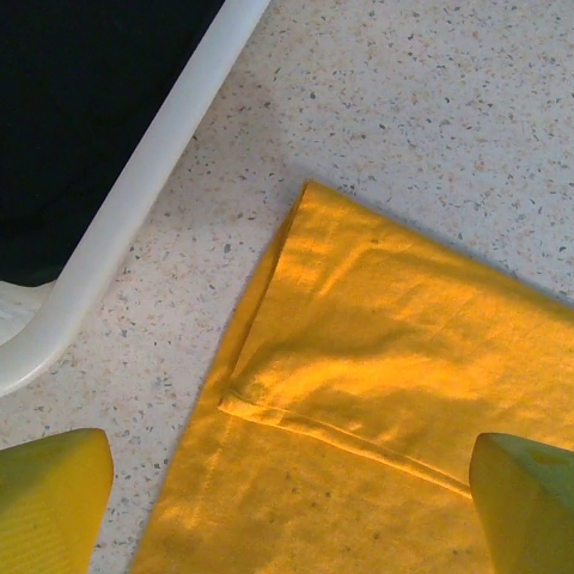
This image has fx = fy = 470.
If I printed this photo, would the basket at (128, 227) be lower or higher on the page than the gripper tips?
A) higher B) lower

A

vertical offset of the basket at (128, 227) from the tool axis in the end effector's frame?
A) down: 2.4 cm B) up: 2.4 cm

B

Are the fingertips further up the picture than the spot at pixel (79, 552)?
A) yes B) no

A

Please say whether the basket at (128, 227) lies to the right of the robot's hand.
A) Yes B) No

B

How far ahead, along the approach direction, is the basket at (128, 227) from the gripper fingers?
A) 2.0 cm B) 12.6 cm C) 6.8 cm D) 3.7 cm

C

